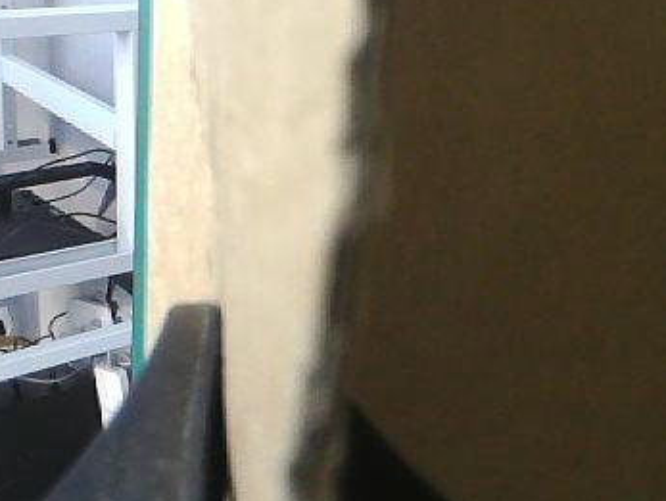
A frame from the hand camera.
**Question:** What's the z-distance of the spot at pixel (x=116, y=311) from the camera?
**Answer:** Roughly 2908 millimetres from the viewpoint.

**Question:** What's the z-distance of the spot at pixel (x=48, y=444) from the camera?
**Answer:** Roughly 2779 millimetres from the viewpoint.

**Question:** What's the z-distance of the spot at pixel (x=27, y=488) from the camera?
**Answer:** Roughly 2791 millimetres from the viewpoint.

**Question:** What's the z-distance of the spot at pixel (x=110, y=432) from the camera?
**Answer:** Roughly 88 millimetres from the viewpoint.

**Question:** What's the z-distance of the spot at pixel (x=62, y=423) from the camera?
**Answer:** Roughly 2777 millimetres from the viewpoint.

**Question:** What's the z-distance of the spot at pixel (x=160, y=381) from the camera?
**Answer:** Roughly 97 millimetres from the viewpoint.

